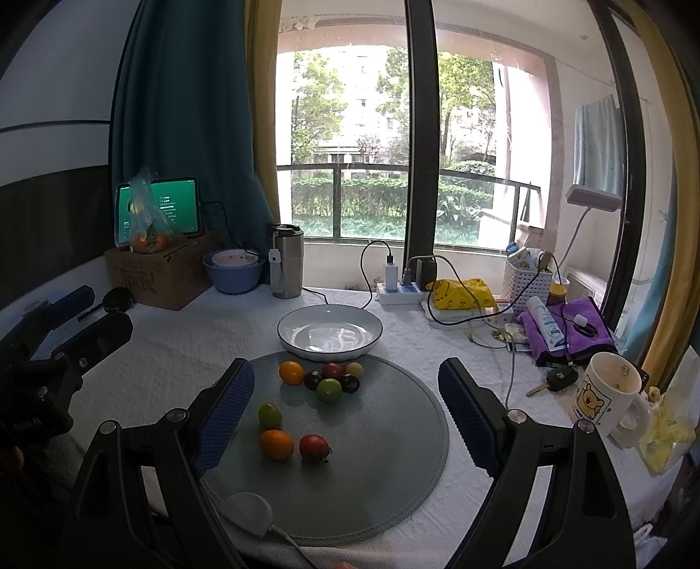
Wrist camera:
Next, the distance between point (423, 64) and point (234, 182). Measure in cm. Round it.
Approximately 57 centimetres.
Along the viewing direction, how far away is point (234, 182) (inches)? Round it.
Approximately 23 inches.
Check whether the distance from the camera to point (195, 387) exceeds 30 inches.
No.
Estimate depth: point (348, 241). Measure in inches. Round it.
Approximately 77 inches.
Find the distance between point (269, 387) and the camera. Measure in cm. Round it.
Approximately 34 centimetres.
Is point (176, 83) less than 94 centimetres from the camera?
Yes.
